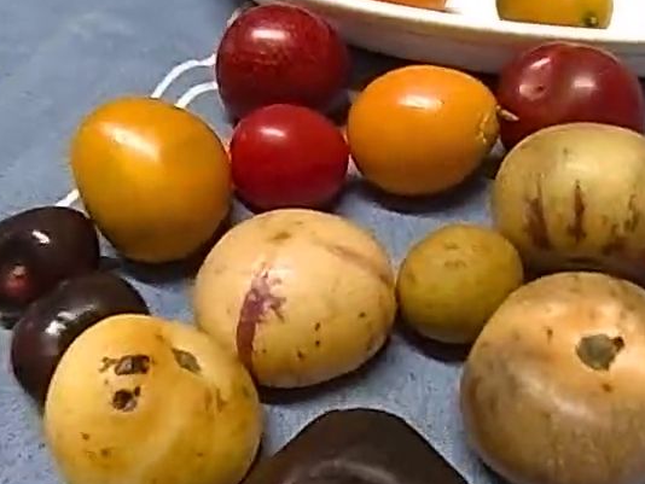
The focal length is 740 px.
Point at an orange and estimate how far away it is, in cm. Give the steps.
Location: (424, 127)
Opposite edges: (347, 130), (498, 130)
Size in the image = 498 - 347 = 151 px
Physical size ~ 3.8 cm
Distance = focal length * physical size / size in the image = 740 * 3.8 / 151 = 18.6 cm
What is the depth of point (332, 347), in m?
0.140
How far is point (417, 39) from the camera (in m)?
0.204
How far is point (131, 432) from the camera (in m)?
0.114
